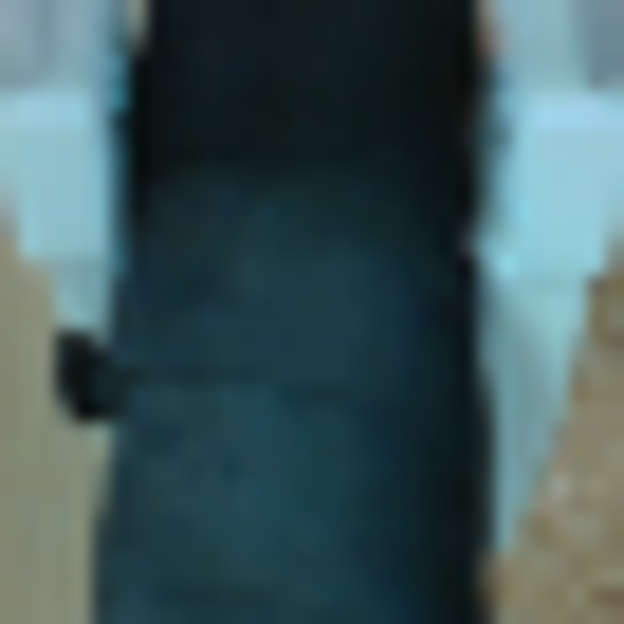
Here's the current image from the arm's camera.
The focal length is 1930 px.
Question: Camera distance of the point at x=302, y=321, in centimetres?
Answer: 13.9 cm

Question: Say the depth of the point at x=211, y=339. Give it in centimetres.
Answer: 14.0 cm

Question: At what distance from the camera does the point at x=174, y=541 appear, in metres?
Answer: 0.132 m

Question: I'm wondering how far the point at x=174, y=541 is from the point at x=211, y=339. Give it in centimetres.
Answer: 1.6 cm

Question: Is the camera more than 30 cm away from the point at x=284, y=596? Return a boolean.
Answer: false

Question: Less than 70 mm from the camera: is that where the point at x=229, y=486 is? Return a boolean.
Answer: false

